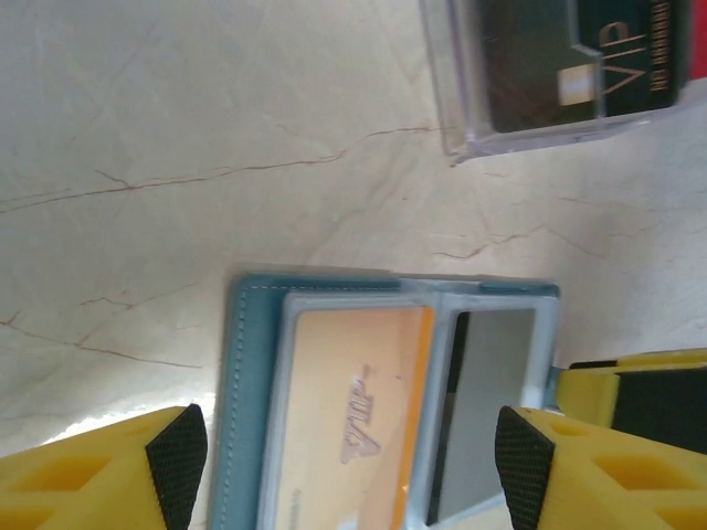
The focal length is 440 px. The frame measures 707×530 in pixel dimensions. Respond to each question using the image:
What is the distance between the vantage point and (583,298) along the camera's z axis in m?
0.225

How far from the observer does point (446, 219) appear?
0.162m

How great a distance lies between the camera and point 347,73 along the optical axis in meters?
0.130

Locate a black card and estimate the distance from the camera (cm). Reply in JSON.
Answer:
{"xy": [530, 55], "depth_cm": 13.9}

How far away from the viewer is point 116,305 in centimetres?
10.6

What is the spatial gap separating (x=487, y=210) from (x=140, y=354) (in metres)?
0.134

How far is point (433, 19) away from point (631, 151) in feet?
0.494

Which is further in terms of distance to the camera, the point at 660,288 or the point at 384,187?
the point at 660,288

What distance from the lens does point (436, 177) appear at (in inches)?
6.14

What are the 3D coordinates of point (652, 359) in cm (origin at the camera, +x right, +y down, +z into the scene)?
(14.0, 4.3, 19.7)

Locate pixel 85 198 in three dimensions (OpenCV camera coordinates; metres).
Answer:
(-0.060, -0.016, 0.099)

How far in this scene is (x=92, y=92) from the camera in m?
0.096

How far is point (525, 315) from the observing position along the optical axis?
185 mm

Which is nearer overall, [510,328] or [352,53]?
[352,53]

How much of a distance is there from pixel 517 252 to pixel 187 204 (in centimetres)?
13.9

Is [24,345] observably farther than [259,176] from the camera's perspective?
No

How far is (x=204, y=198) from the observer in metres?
0.113

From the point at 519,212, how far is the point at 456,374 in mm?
75
